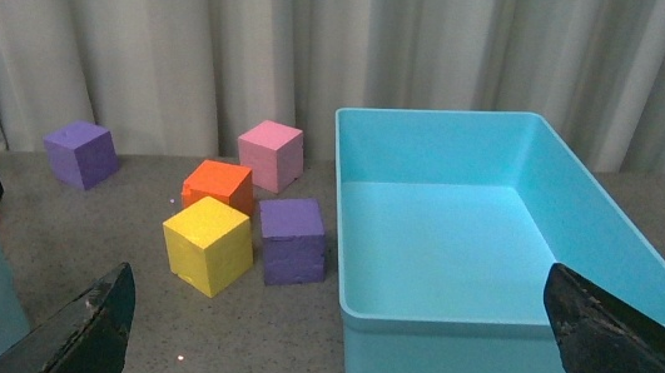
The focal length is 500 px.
<question>Is the block at x=208, y=237 positioned less than 20 cm from the arm's fingertips?</question>
<answer>no</answer>
